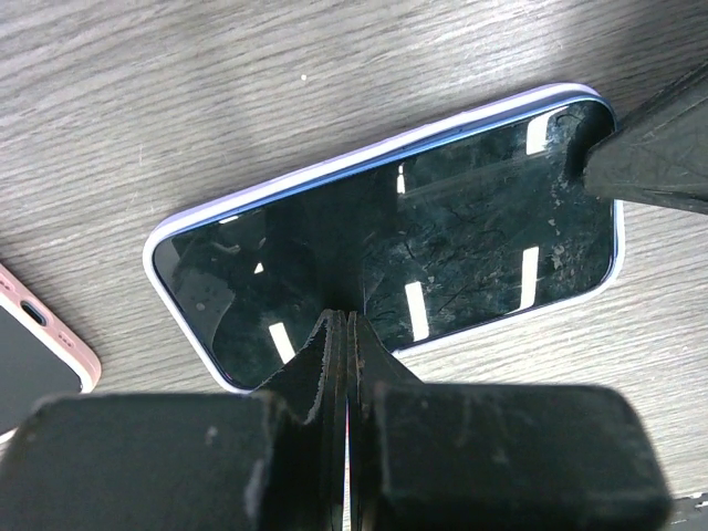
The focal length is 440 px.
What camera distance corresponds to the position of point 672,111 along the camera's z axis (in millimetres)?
103

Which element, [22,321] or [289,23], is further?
[22,321]

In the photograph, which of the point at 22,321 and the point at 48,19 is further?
the point at 22,321

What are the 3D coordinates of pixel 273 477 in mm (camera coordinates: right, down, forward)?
(-7, 18, 36)

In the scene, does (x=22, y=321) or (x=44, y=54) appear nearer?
(x=44, y=54)

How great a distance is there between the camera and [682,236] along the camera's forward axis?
0.160m

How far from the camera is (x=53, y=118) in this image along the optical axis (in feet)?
0.419

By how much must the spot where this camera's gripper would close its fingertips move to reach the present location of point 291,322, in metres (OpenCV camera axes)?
(-0.019, 0.001, 0.006)

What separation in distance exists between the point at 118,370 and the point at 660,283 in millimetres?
216

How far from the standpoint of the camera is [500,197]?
0.138m

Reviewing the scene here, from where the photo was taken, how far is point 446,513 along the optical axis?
1.15 inches

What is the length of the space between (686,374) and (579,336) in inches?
2.37

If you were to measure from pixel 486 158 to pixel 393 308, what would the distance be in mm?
59

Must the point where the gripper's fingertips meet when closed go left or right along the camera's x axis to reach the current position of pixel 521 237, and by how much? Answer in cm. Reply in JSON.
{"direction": "right", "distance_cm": 5.9}

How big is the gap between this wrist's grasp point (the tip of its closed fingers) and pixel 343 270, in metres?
0.018

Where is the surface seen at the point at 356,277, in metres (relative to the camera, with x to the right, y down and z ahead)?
(0.001, 0.003, 0.148)

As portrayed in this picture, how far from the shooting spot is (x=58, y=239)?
5.68 inches

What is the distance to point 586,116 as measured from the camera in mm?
128

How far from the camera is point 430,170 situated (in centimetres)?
13.2

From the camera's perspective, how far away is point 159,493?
30 millimetres

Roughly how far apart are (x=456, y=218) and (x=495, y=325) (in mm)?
55

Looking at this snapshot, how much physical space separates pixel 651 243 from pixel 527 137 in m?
0.073

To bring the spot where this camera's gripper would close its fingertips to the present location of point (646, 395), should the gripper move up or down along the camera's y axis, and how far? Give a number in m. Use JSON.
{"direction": "down", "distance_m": 0.040}

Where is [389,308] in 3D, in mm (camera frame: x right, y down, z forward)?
(12, 14, 156)

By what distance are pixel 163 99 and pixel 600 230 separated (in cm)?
14.6
